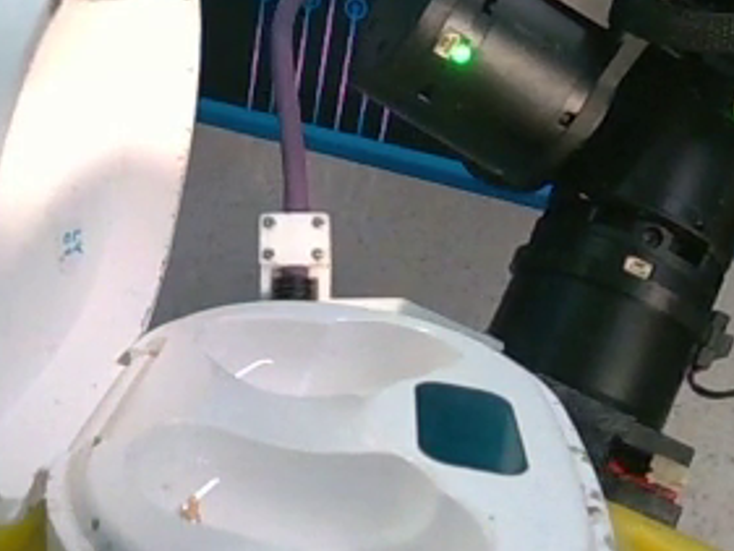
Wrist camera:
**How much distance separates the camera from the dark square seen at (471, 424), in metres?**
0.082 metres.

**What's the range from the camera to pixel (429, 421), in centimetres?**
8.2 centimetres.

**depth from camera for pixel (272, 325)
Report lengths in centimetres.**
9.3 centimetres.

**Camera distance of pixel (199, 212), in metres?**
0.594 metres.

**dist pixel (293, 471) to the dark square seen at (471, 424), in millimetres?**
16 millimetres.

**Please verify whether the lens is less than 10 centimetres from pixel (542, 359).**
No.

